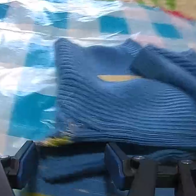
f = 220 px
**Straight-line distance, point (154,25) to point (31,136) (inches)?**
13.1 in

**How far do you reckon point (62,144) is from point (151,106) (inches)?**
3.4 in

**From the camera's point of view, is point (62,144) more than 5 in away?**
yes

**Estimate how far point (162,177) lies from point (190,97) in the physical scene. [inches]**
5.4 in

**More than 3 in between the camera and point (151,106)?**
yes

